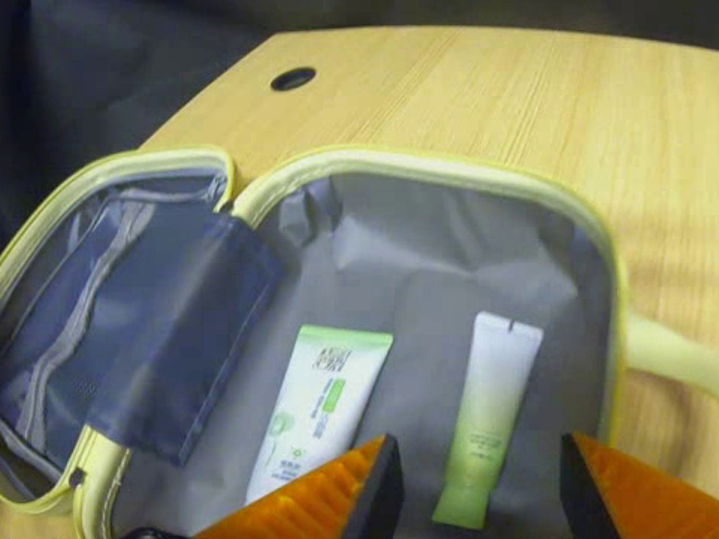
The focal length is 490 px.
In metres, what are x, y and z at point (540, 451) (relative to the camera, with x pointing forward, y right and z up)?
(0.199, 0.079, -0.099)

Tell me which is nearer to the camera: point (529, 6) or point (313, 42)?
point (529, 6)

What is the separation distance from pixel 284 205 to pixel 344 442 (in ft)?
0.488

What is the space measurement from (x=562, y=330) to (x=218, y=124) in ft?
1.350

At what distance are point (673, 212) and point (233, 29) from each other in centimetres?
62.0

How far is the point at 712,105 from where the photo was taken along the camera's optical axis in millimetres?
306

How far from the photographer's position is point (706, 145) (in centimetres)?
28.3

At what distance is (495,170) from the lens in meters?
0.221

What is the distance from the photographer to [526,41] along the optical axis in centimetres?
42.9

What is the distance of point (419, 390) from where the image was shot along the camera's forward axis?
238 mm

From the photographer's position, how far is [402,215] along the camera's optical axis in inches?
10.75

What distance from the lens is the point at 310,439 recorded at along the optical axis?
22.3 cm

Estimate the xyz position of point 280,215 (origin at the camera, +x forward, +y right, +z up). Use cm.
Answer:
(27.5, -4.6, 3.4)

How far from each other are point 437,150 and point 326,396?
0.743 feet

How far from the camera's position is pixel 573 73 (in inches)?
14.79

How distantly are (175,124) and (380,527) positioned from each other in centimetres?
52.4

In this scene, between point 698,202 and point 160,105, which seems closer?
point 698,202

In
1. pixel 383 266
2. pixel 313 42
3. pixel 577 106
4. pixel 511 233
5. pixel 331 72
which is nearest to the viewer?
pixel 511 233

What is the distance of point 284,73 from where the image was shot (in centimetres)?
51.2

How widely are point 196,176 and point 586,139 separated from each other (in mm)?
284

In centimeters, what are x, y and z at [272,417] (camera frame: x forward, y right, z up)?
(23.6, -4.7, -8.5)

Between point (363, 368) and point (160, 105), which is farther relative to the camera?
point (160, 105)

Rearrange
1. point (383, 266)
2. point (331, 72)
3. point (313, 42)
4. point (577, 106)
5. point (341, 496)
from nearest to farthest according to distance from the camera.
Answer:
point (341, 496), point (383, 266), point (577, 106), point (331, 72), point (313, 42)
